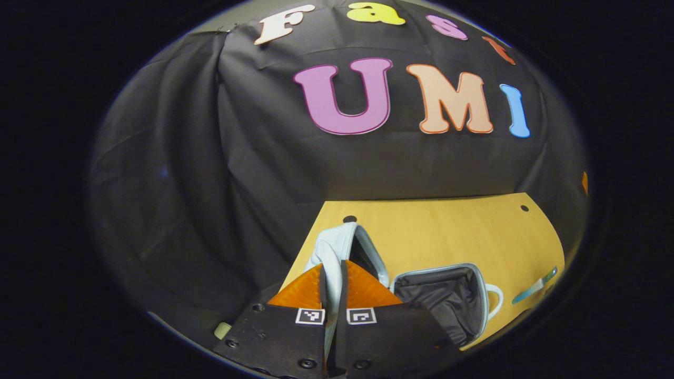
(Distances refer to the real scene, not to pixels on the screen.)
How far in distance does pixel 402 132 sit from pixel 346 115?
0.647ft

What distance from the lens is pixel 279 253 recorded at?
2.829 feet

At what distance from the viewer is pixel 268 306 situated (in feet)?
0.203

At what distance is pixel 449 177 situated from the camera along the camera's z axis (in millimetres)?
558

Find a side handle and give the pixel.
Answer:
(492, 300)

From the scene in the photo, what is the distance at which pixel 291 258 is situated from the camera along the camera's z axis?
3.040 ft

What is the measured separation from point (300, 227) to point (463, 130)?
89.1 centimetres

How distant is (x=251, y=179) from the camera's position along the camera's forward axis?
0.682 meters

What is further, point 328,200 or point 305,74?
point 328,200

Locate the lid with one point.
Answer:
(343, 250)

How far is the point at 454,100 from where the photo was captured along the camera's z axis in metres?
0.386

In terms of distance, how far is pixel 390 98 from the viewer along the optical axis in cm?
43.3

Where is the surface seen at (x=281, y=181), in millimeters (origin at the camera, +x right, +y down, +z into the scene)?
(-247, -59, 725)

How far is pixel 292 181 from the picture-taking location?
0.720 meters

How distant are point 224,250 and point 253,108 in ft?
2.217

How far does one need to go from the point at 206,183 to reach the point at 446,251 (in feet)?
2.865

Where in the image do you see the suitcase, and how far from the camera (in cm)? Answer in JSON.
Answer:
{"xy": [442, 295], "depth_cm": 26.8}

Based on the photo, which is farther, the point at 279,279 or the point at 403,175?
the point at 279,279

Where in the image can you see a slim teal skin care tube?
(534, 287)

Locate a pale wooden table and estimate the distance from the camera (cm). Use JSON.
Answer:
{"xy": [447, 237], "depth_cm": 44.4}

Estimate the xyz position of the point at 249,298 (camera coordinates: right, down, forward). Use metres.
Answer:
(-0.455, 0.628, 0.626)

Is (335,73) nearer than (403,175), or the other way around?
(335,73)
